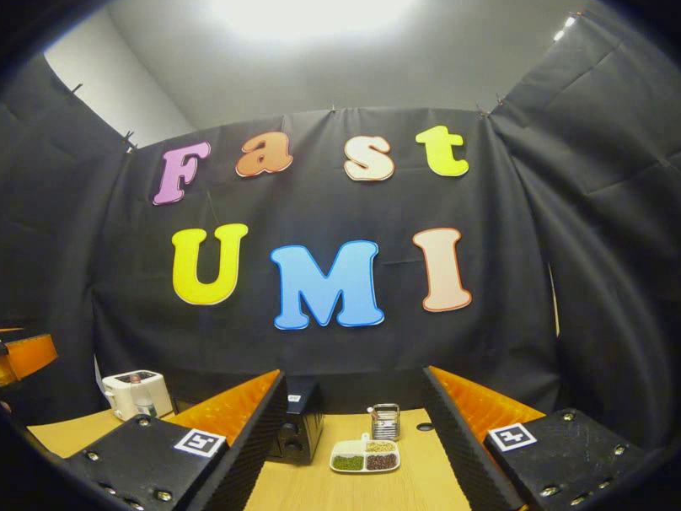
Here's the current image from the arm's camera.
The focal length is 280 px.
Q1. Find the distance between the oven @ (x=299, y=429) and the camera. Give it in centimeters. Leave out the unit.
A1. 42.9

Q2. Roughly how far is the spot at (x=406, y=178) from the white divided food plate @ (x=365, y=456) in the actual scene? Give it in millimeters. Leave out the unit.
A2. 977

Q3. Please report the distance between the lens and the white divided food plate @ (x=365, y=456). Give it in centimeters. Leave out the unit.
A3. 42.4

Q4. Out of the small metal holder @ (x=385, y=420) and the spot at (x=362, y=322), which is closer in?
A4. small metal holder @ (x=385, y=420)

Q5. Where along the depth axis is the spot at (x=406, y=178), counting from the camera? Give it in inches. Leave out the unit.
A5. 36.8

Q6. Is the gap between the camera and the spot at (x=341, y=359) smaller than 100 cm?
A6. yes

